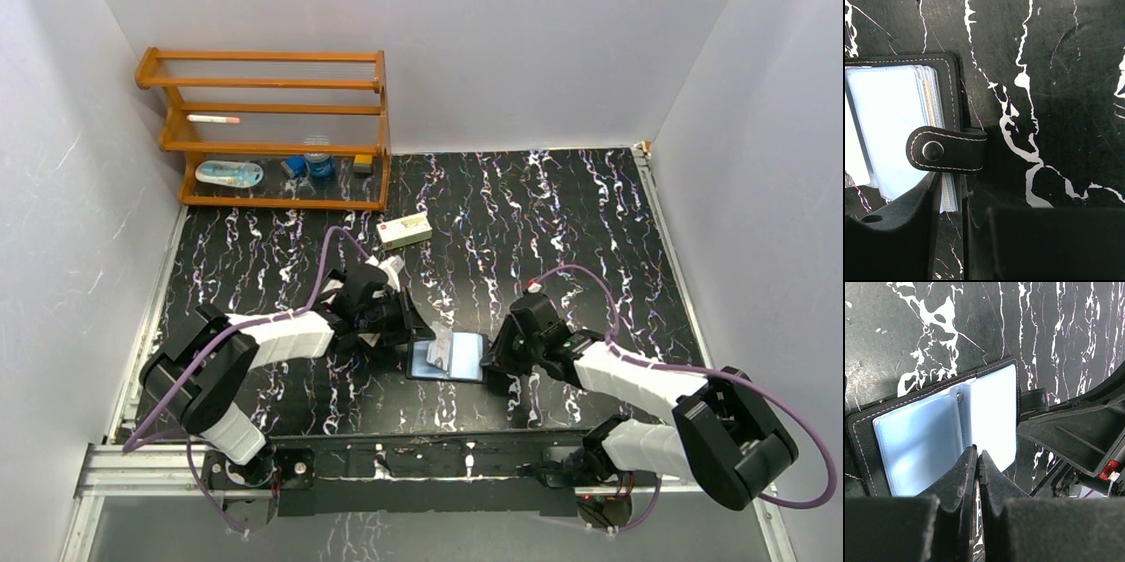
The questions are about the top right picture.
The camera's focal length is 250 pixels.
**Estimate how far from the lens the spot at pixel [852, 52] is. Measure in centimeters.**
15 centimeters

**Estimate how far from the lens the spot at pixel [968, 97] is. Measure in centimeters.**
13 centimeters

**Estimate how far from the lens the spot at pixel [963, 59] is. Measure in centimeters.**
12 centimeters

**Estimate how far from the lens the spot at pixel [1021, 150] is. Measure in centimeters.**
13 centimeters

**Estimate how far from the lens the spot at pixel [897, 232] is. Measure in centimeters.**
6 centimeters

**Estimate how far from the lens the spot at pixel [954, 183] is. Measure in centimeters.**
15 centimeters

